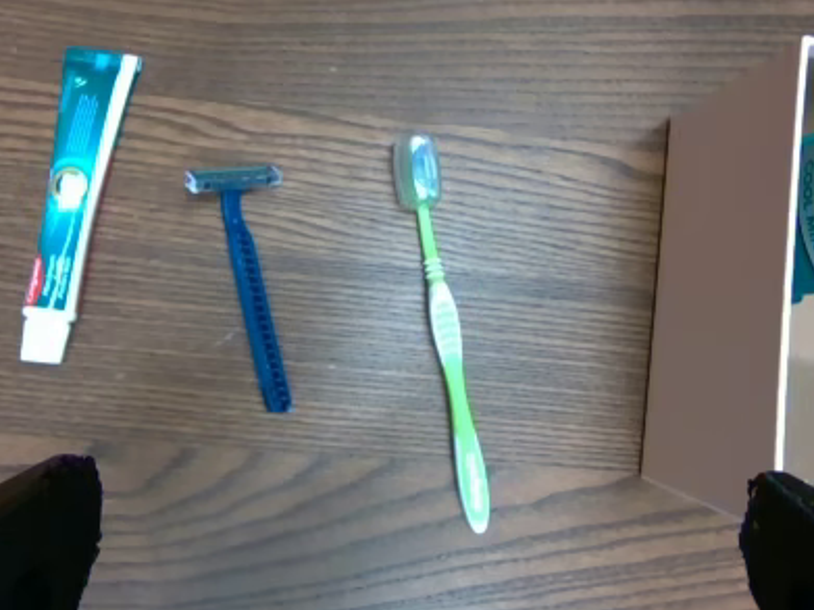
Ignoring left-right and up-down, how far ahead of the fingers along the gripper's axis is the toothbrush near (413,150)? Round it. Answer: Approximately 23 centimeters.
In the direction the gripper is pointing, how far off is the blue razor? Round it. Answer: Approximately 21 centimeters.
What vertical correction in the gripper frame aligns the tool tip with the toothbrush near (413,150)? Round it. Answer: 2 centimeters down.
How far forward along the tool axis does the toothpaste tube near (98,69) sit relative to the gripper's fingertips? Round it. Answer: Approximately 24 centimeters.
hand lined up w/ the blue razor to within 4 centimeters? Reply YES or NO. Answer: NO.
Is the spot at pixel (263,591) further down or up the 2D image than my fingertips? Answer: Down.
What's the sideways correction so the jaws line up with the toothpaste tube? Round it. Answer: 15 centimeters left.
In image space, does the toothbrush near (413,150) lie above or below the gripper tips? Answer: Above.
